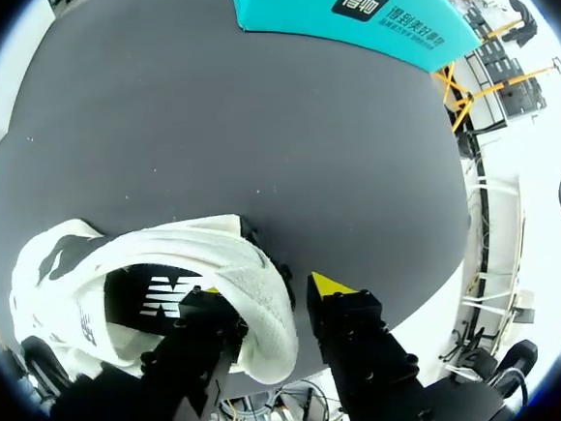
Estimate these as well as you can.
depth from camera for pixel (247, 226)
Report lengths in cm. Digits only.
16.7
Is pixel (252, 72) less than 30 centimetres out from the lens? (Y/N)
Y
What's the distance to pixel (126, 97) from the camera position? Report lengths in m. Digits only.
0.134
